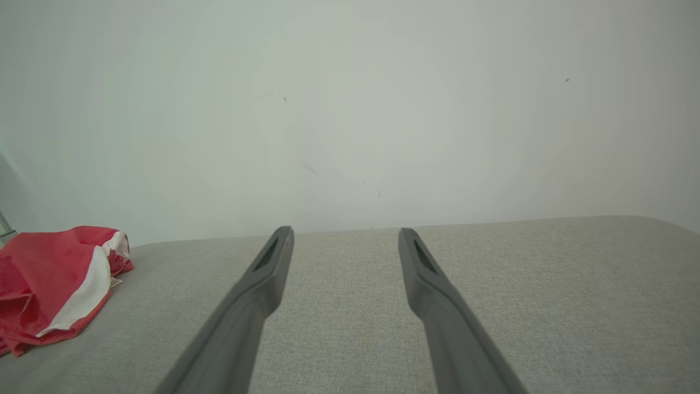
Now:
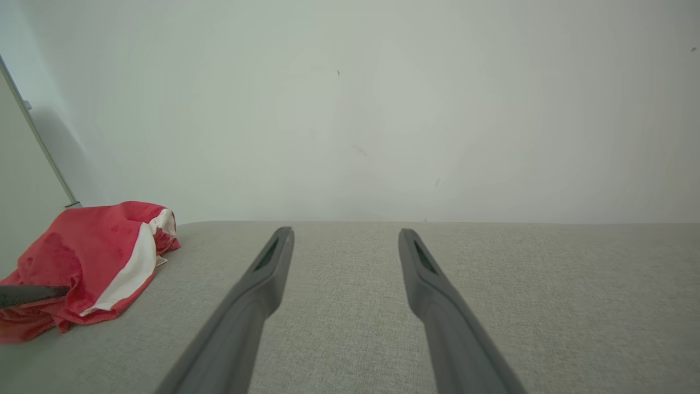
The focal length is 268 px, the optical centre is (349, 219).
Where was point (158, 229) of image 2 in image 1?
[112, 251]
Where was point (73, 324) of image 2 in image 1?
[30, 346]
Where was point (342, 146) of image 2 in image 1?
[292, 165]
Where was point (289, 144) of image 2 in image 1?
[241, 164]
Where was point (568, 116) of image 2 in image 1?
[476, 136]
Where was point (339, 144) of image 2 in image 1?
[289, 163]
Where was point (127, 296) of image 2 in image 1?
[84, 316]
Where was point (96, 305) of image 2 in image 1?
[53, 326]
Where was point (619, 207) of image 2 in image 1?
[524, 208]
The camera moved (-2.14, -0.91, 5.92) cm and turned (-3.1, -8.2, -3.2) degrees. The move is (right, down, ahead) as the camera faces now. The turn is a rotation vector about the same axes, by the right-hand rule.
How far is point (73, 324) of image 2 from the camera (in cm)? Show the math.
Same point in image 1: (30, 346)
Lens distortion: too large to triangulate
Depth ≈ 31.4 cm
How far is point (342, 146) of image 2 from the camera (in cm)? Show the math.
Same point in image 1: (292, 165)
Lens distortion: small
With the camera's turn undone = (292, 165) rotated by (3.1, 8.2, 3.2) degrees = (334, 149)
Shift in x = 334 - 342 = -8 px, too small to triangulate
Depth ≈ 60.2 cm
